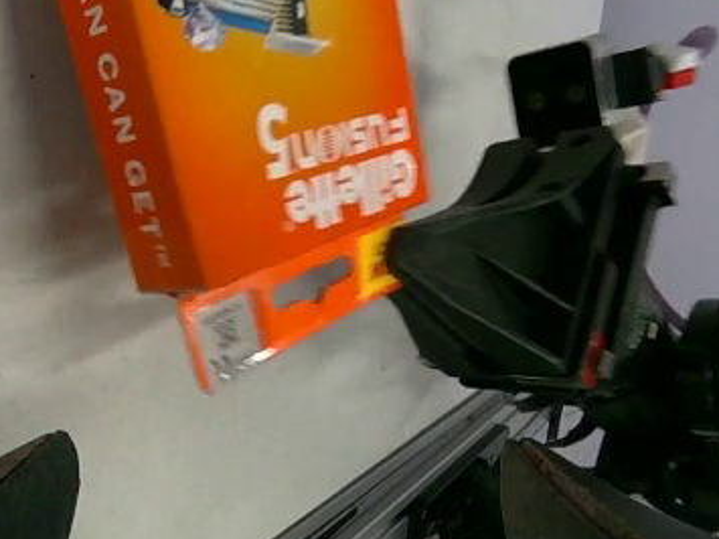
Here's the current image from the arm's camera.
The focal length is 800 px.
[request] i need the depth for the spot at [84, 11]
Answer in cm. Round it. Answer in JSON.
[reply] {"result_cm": 17}
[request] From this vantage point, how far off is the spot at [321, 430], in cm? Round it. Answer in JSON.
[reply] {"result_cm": 37}
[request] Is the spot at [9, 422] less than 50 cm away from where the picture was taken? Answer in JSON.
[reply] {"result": true}
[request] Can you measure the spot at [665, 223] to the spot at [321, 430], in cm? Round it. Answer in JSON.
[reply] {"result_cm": 55}
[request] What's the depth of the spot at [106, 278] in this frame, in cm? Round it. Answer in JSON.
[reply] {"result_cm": 23}
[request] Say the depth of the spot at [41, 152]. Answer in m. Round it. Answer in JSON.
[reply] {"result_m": 0.20}
